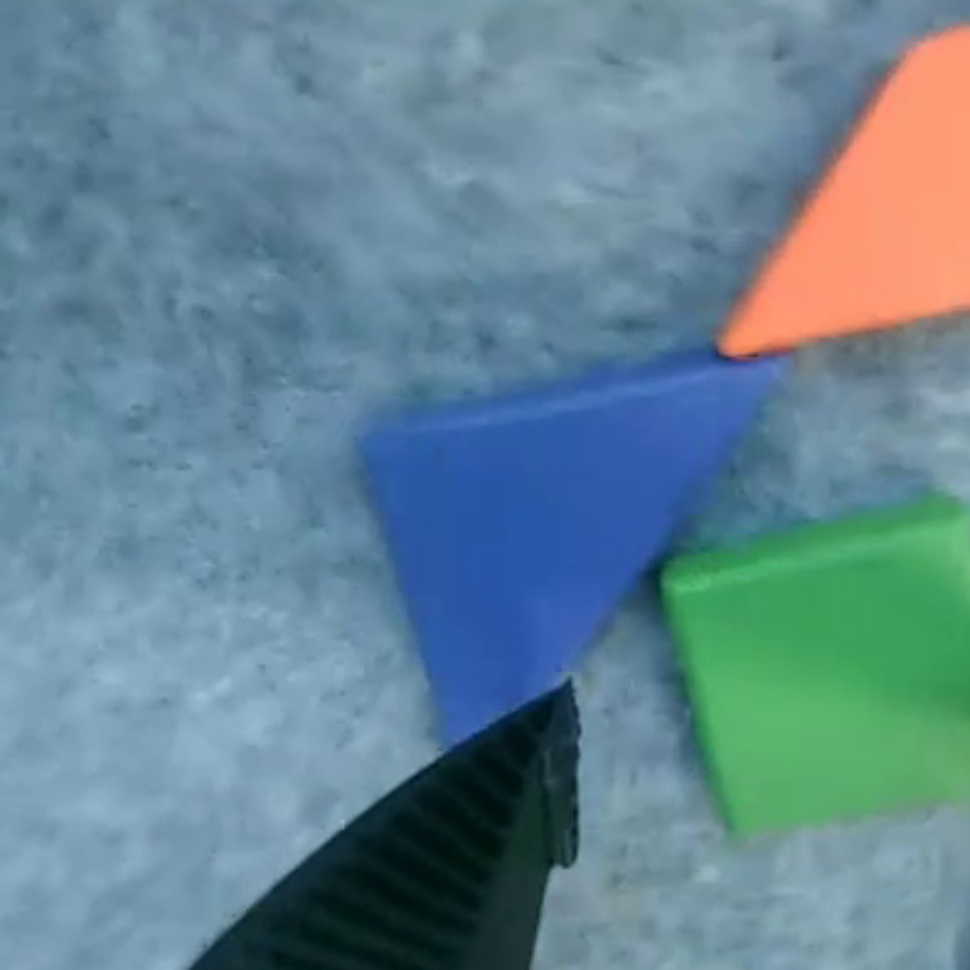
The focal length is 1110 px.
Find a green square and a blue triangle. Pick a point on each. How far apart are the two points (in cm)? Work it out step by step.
Green square: pixel (840, 638), depth ≈ 12.5 cm
Blue triangle: pixel (533, 503), depth ≈ 12.1 cm
Gap across the image ≈ 3.7 cm
Depth gap = 12.5 - 12.1 = 0.4 cm
Total distance = sqrt(gap across the image^2 + depth gap^2) = sqrt(3.7^2 + 0.4^2) = 3.7 cm
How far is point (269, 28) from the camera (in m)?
0.11
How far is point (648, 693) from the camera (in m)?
0.14
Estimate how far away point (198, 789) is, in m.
0.14
